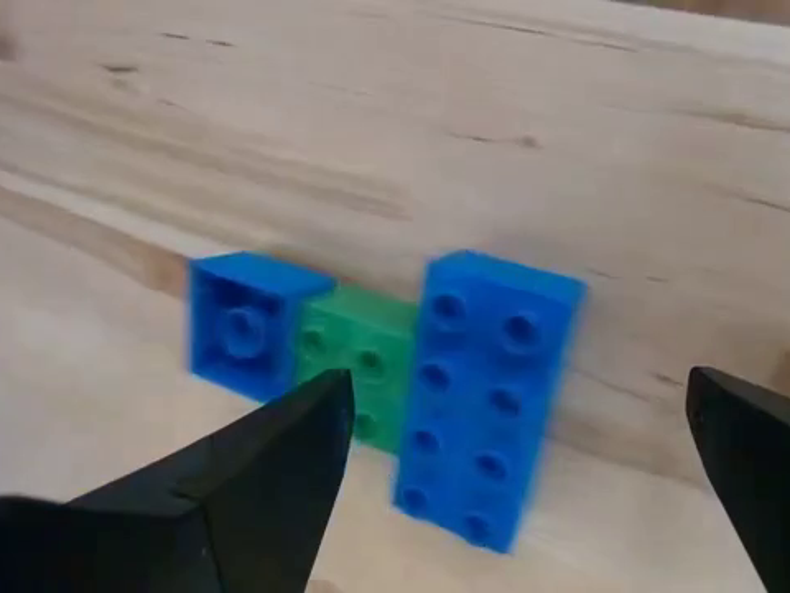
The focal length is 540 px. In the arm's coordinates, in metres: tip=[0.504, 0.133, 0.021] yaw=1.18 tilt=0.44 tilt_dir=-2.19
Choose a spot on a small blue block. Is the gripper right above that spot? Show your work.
Small blue block: pixel (501, 305)
Where the gripper would land: (529, 386)
Offset right in the image ~ -0.007 m
Offset up in the image ~ 0.017 m
Image right, in the arm's axes = (cos(yaw), sin(yaw)) = (cos(1.18), sin(1.18)) = (0.381, 0.925)
Image up, in the arm's axes = (-sin(yaw), cos(yaw)) = (-0.925, 0.381)
Move = offset right * image right + offset up * image up = -0.007 * (0.381, 0.925) + 0.017 * (-0.925, 0.381) = (-0.018, 0.000) m
Goal = tip + move = (0.504, 0.133) + (-0.018, 0.000) = (0.486, 0.133) m
Length of the move = sqrt((-0.018)**2 + 0.000**2) = 0.018 m
Lined up (within 0.02 m)? 0.018 < 0.02, so yes
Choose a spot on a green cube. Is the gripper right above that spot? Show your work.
Green cube: pixel (357, 323)
Where the gripper would land: (529, 386)
Offset right in the image ~ -0.042 m
Offset up in the image ~ 0.008 m
Image right, in the arm's axes = (cos(yaw), sin(yaw)) = (cos(1.18), sin(1.18)) = (0.381, 0.925)
Image up, in the arm's axes = (-sin(yaw), cos(yaw)) = (-0.925, 0.381)
Move = offset right * image right + offset up * image up = -0.042 * (0.381, 0.925) + 0.008 * (-0.925, 0.381) = (-0.023, -0.036) m
Goal = tip + move = (0.504, 0.133) + (-0.023, -0.036) = (0.481, 0.097) m
Length of the move = sqrt((-0.023)**2 + (-0.036)**2) = 0.043 m
Lined up (within 0.02 m)? 0.043 >= 0.02, so no
